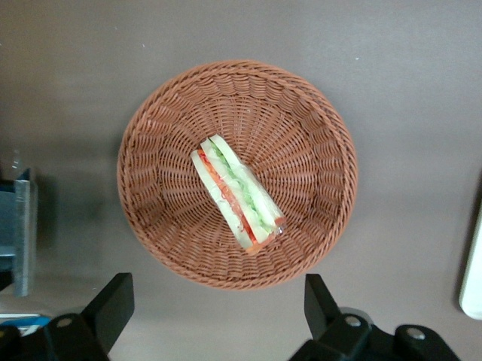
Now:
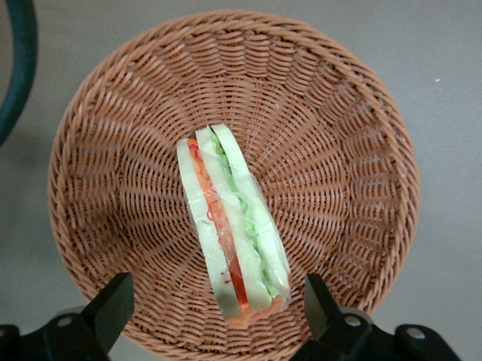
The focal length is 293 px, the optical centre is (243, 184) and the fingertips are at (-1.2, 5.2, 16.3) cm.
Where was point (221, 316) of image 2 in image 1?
[250, 256]
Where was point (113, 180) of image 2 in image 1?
[156, 188]
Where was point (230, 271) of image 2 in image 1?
[242, 225]
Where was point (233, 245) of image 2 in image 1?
[240, 210]
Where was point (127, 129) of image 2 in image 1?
[156, 153]
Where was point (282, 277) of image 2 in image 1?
[271, 221]
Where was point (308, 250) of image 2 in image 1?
[296, 199]
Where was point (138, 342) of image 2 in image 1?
[203, 283]
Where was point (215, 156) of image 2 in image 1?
[216, 158]
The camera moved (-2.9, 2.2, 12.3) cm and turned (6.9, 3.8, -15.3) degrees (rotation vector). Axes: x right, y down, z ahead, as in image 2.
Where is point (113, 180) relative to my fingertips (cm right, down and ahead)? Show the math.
In image 1: (156, 188)
Lens distortion: small
With the camera's turn undone = (156, 188) rotated by (-6.9, -3.8, 15.3) degrees = (132, 197)
Shift in x = 132 − 113 = 19 px
Pixels from centre = 132 − 243 = -111 px
Depth = (focal length × move right − pixels from centre × move ahead) / shift = (293 × (-2.9) − (-111) × 12.3) / 19 = (-849.7 − (-1365.3)) / 19 = 515.6 / 19 = 27.1 cm
Right of the camera = (x − centre x) × depth / focal length = (113 − 243) × 27.1 / 293 = -12.0 cm
Down from the camera = (y − centre y) × depth / focal length = (180 − 184) × 27.1 / 293 = -0.4 cm
Offset = (right, down, depth) − fingertips = (-12.0, -0.4, 27.1) − (-1.2, 5.2, 16.3) = (-10.8, -5.6, 10.8) cm
Would the fingertips close on that exact spot? no
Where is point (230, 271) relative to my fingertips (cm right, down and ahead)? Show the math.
In image 1: (242, 225)
Lens distortion: small
With the camera's turn undone = (242, 225) rotated by (-6.9, -3.8, 15.3) degrees = (207, 257)
Shift in x = 207 − 230 = -23 px
Pixels from centre = 207 − 243 = -36 px
Depth = (focal length × move right − pixels from centre × move ahead) / shift = (293 × (-2.9) − (-36) × 12.3) / (-23) = (-849.7 − (-442.8)) / (-23) = -406.9 / (-23) = 17.7 cm
Right of the camera = (x − centre x) × depth / focal length = (230 − 243) × 17.7 / 293 = -0.8 cm
Down from the camera = (y − centre y) × depth / focal length = (271 − 184) × 17.7 / 293 = 5.3 cm
Offset = (right, down, depth) − fingertips = (-0.8, 5.3, 17.7) − (-1.2, 5.2, 16.3) = (0.4, 0.1, 1.4) cm
Would the fingertips close on that exact spot? maybe
